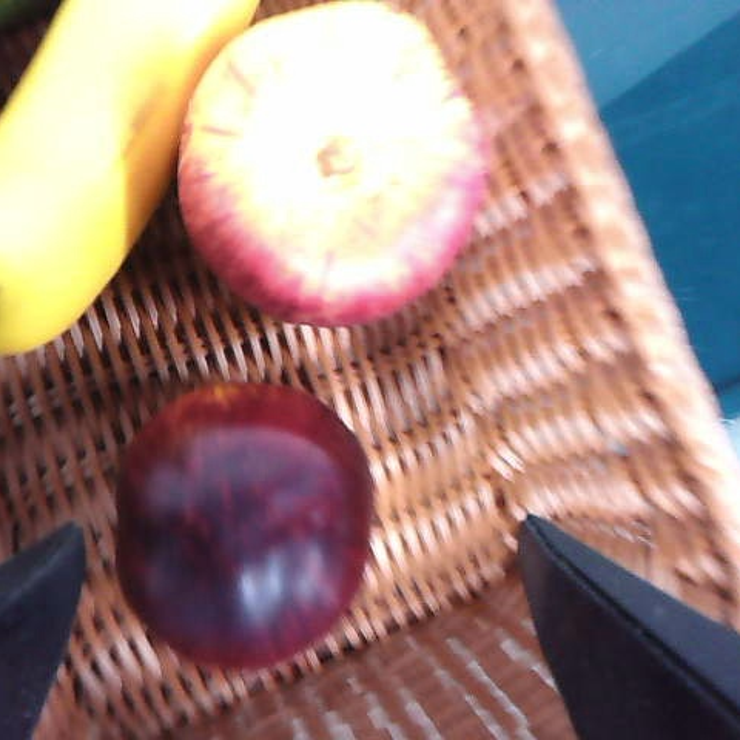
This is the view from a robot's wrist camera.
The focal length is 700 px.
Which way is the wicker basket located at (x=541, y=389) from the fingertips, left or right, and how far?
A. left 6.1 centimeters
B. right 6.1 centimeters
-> B
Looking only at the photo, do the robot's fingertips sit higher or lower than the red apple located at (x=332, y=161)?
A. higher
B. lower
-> B
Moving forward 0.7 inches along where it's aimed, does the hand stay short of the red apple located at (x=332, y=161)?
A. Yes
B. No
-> A
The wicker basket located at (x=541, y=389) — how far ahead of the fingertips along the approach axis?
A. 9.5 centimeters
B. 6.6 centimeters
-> B
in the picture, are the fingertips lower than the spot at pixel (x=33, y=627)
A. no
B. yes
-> A
